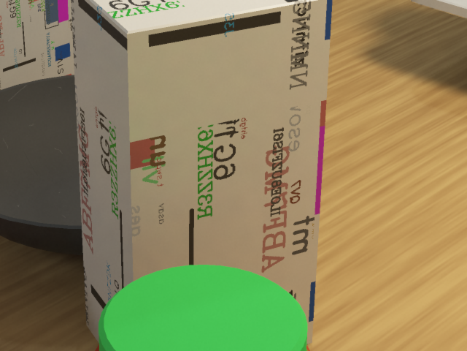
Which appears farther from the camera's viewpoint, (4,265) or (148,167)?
(4,265)

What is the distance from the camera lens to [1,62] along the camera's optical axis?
2.617 ft

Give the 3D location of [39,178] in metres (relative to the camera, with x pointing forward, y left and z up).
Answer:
(0.727, 0.112, -0.002)

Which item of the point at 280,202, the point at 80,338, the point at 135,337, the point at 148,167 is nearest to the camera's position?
the point at 135,337

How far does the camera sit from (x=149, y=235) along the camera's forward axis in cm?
52.7

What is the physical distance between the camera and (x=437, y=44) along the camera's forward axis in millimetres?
921

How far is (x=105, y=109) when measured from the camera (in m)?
0.519

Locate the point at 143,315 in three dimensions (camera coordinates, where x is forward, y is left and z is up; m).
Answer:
(0.451, 0.032, -0.050)

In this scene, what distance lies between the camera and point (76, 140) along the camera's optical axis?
75.2 centimetres

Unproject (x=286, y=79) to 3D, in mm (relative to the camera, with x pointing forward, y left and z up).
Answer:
(524, -22, 40)

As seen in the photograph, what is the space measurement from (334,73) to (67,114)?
20.9 cm

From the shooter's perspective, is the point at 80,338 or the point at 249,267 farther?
the point at 80,338

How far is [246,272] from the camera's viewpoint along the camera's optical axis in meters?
0.477

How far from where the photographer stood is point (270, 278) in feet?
1.868

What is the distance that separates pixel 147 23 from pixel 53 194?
0.812ft

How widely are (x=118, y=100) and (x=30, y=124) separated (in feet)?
0.836

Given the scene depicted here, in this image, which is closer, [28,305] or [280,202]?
[280,202]

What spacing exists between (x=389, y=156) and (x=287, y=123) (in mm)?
245

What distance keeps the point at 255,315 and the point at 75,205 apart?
270 millimetres

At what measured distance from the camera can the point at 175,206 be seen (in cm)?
52.6

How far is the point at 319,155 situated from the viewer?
0.551 meters

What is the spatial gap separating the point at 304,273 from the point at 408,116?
0.870 feet

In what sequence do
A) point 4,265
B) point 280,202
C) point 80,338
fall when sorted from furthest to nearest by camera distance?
1. point 4,265
2. point 80,338
3. point 280,202
